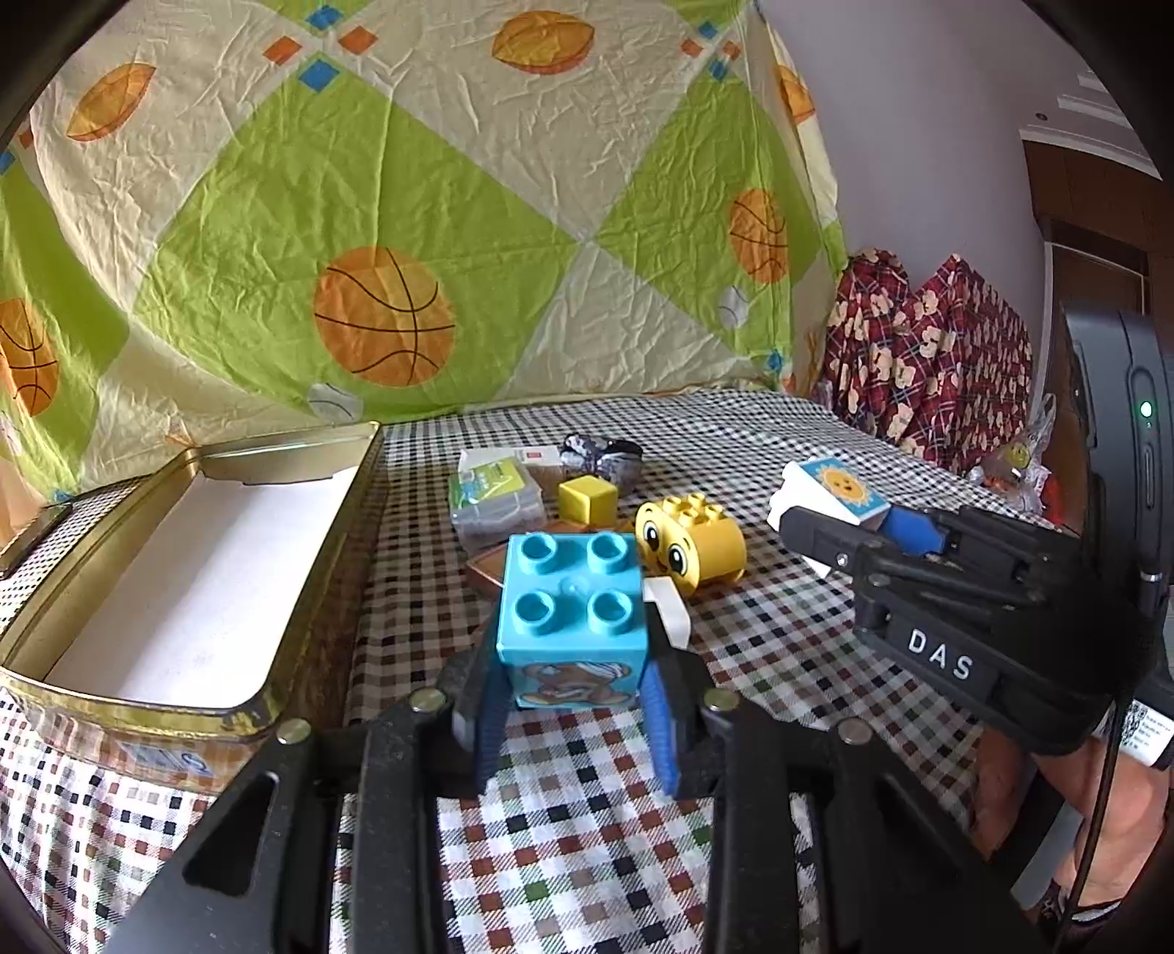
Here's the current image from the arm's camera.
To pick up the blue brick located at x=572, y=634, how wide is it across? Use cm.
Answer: 3.1cm.
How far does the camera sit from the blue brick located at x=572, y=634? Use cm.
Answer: 8.9cm.
